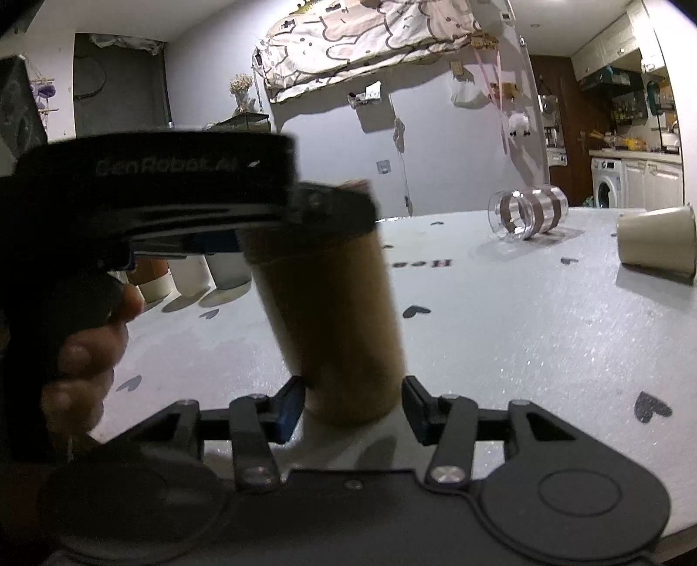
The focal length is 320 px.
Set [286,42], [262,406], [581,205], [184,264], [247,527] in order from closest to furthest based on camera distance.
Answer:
1. [247,527]
2. [262,406]
3. [184,264]
4. [286,42]
5. [581,205]

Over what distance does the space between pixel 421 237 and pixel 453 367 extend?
362 mm

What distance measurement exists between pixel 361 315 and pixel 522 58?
4.432ft

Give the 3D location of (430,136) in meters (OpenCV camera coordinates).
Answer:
(0.289, -0.649, 1.127)

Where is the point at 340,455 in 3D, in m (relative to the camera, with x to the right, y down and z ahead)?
(-0.008, 0.076, 0.150)

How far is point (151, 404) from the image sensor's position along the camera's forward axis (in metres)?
0.21

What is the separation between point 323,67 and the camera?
1.07 m

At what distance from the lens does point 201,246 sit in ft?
0.55

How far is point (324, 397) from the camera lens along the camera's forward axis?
6.13 inches

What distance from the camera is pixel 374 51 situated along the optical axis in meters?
0.99

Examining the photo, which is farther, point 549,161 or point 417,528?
point 549,161

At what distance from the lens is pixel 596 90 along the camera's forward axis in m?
1.89

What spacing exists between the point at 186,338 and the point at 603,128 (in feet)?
12.15

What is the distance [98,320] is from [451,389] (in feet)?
0.59

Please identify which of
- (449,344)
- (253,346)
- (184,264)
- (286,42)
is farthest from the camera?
(286,42)

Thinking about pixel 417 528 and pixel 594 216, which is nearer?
pixel 417 528

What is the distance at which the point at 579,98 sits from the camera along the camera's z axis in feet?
7.11

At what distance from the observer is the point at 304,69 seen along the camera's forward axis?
108.9 centimetres

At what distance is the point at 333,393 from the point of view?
15.3 centimetres

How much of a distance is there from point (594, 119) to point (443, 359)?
11.740 feet

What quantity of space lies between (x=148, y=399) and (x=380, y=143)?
1247 millimetres

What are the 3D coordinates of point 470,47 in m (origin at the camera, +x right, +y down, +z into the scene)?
(0.432, -0.967, 0.887)

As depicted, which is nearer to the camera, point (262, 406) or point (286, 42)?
point (262, 406)
